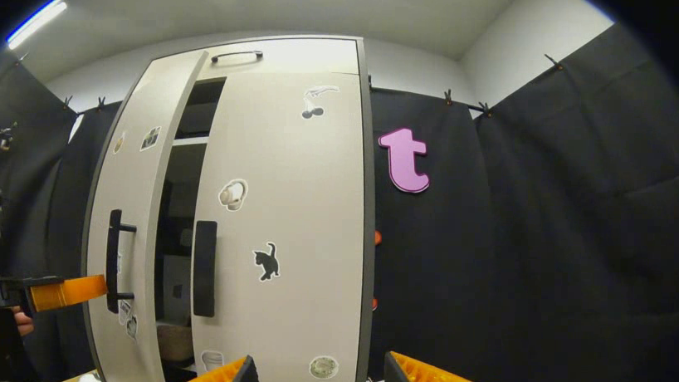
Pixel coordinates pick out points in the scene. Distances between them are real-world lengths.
How far is point (228, 252) to point (207, 221)? Spell it out.
Sixty millimetres.

Which sits in front relative to the camera, point (450, 199) or point (207, 221)?
Point (207, 221).

Guess how far point (464, 232) is from the lens. Spell it out.
Eight hundred forty-five millimetres.

Tell which is farther away: point (228, 252) or point (360, 123).
Point (360, 123).

Say the depth of point (459, 351). Spell it out.
Six hundred eighty-four millimetres.

Measure point (360, 123) to point (450, 199), straight line. Spell it out.
Six hundred six millimetres.

what depth is point (493, 167) at
Spell it out.
Nine hundred forty-four millimetres.

